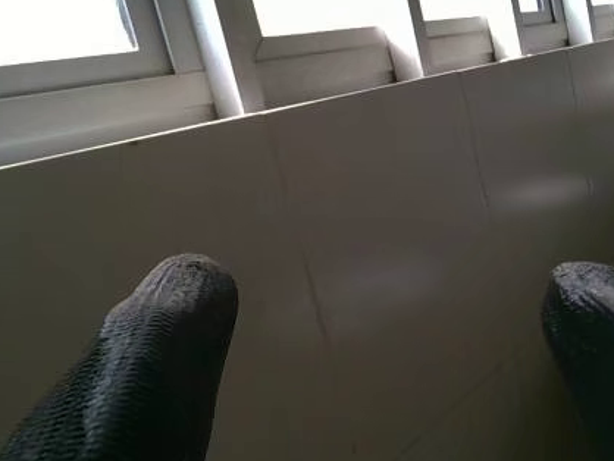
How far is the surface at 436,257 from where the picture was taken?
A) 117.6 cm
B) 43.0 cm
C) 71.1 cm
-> B
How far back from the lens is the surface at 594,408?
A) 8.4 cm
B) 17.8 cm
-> A
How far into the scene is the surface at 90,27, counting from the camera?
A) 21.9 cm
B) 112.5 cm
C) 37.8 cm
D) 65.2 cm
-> C
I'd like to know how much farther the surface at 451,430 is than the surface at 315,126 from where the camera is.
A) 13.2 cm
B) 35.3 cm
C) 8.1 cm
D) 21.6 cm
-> C
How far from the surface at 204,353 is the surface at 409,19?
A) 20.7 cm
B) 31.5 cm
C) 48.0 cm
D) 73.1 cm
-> C
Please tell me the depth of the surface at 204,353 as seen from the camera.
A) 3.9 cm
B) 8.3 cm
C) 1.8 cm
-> B
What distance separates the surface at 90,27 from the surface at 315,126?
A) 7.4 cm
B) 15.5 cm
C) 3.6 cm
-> B
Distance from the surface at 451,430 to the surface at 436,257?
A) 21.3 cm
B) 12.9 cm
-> B
